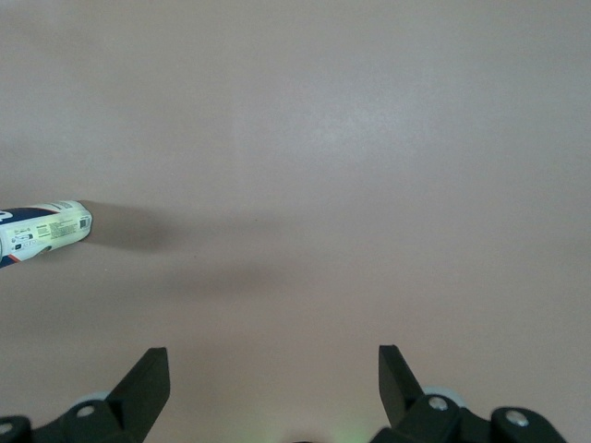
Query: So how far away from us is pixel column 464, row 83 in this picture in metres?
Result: 0.597 m
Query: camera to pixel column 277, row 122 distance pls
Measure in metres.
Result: 0.606 m
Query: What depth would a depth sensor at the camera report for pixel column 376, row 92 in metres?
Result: 0.599 m
